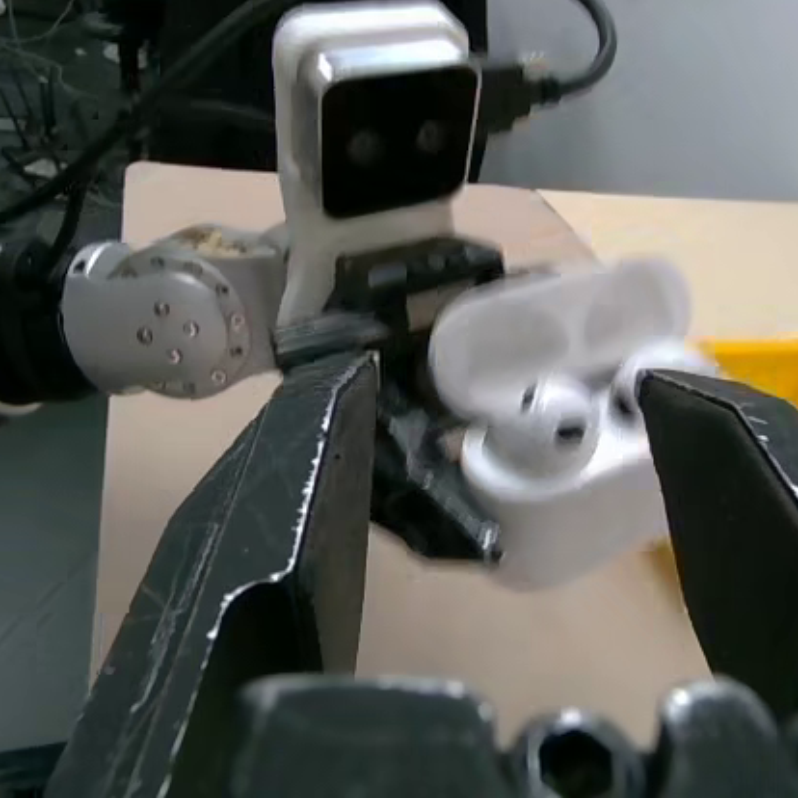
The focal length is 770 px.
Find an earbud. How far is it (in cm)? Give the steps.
Position in the image: (542, 436)
Endpoints: (507, 464), (591, 396)
Apparent size = sqrt((591 - 507)^2 + (464 - 396)^2) = 108 px
Actual size: about 1.8 cm
Distance from the camera = focal length * actual size / apparent size = 770 * 1.8 / 108 = 12.8 cm
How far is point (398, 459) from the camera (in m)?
0.140
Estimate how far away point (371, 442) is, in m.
0.089
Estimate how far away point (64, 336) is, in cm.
26.9
